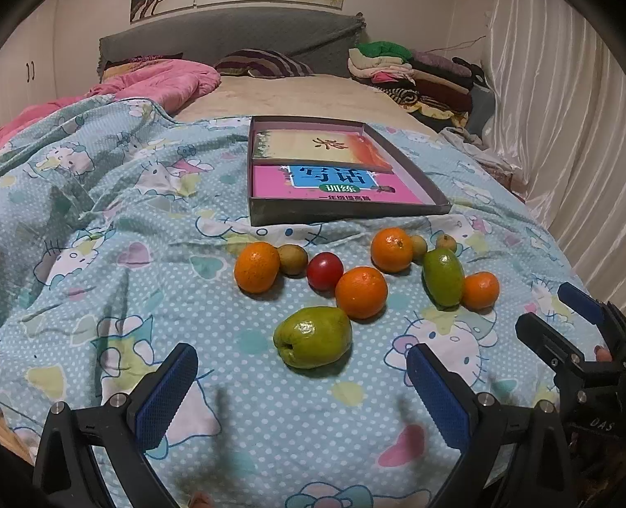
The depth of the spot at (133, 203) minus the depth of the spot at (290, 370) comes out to 9 cm.
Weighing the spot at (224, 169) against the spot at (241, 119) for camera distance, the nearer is the spot at (224, 169).
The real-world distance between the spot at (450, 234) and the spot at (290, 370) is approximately 23 cm.
